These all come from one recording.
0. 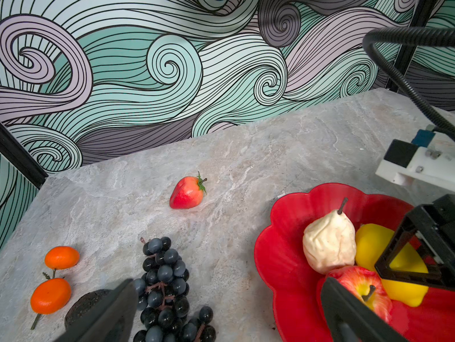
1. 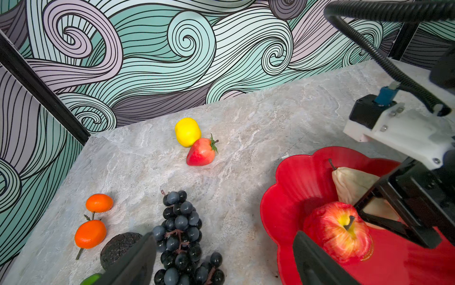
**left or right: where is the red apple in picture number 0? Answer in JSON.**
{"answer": "right"}

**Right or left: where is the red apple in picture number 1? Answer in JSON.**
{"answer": "right"}

